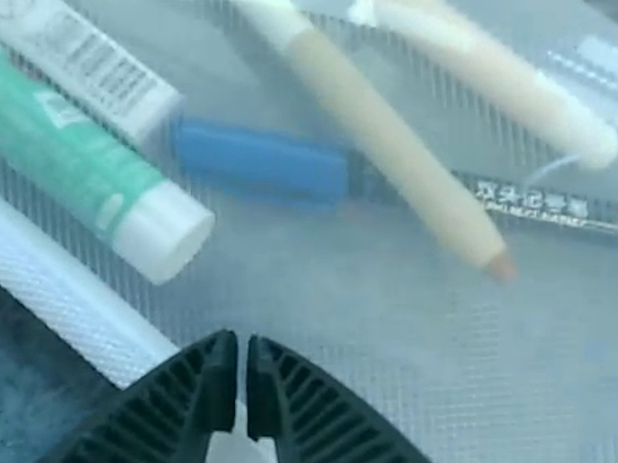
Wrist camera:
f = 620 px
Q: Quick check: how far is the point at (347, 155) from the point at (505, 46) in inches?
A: 1.9
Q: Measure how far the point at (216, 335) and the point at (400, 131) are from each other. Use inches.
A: 2.6
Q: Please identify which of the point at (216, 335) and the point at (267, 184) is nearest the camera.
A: point at (216, 335)
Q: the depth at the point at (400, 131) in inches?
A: 5.9
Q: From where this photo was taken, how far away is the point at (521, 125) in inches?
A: 6.0
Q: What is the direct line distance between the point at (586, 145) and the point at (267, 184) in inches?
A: 3.0
